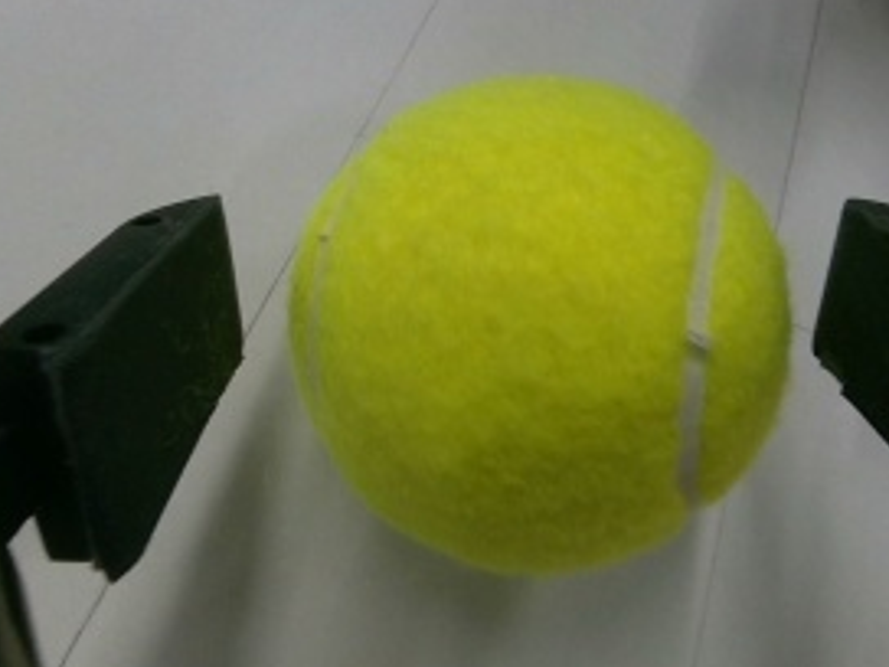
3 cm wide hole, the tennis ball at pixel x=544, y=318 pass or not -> No
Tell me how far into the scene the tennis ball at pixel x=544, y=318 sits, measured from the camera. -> Roughly 6.8 cm from the viewpoint.
